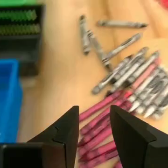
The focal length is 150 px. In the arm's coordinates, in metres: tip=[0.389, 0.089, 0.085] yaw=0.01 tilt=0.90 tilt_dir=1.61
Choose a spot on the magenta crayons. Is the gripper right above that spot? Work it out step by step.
Magenta crayons: at (102, 135)
Spot straight below the gripper: (92, 136)
Offset right in the picture ≈ 0.012 m
Offset up in the picture ≈ 0.001 m
Picture right, in the arm's axes = (cos(yaw), sin(yaw)) = (cos(0.01), sin(0.01)) = (1.000, 0.010)
Picture up, in the arm's axes = (-sin(yaw), cos(yaw)) = (-0.010, 1.000)
Move = offset right × picture right + offset up × picture up = 0.012 × (1.000, 0.010) + 0.001 × (-0.010, 1.000) = (0.012, 0.001) m
Goal = tip + move = (0.389, 0.089) + (0.012, 0.001) = (0.401, 0.090) m
Distance to move = √(0.012² + 0.001²) = 0.012 m
Lined up (within 0.02 m)? 0.012 < 0.02, so yes
